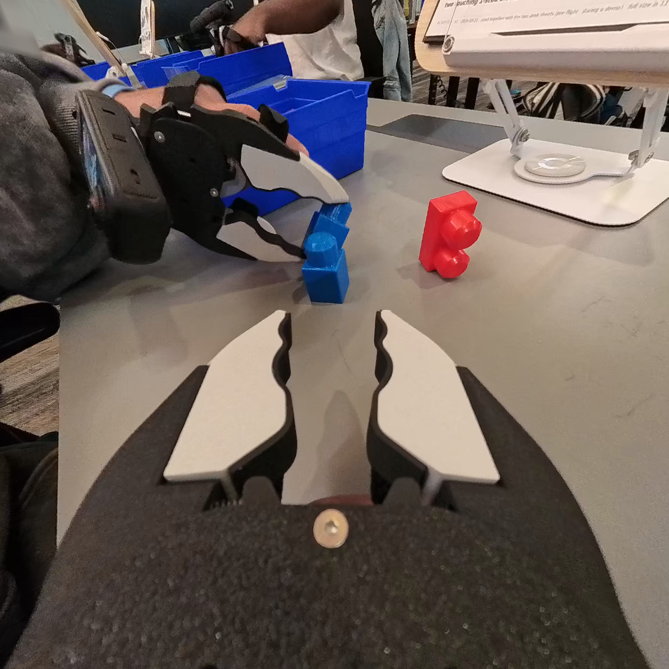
- From where this photo was taken, how far away is the spot at (x=317, y=259)?
(A) 8.9 inches (B) 3.3 inches (C) 14.8 inches (D) 5.4 inches
- A
- From the camera, how far is the spot at (x=174, y=478)?
(A) 2.4 inches (B) 3.8 inches
- A
- How far away from the viewer does the spot at (x=352, y=104) sit?
(A) 68.0 inches (B) 31.5 inches (C) 146.9 inches (D) 14.6 inches
- D
- Is the spot at (x=37, y=154) located more distant from the camera compared to the spot at (x=628, y=536)?
(A) No (B) Yes
- B
- Estimate depth: the spot at (x=262, y=501).
(A) 1.3 inches (B) 2.2 inches
- B
- Camera distance of the spot at (x=266, y=193)?
(A) 24.0 inches (B) 14.6 inches
- B
- how far is it the spot at (x=37, y=154) to the spot at (x=352, y=104)
(A) 9.5 inches (B) 13.4 inches
- B
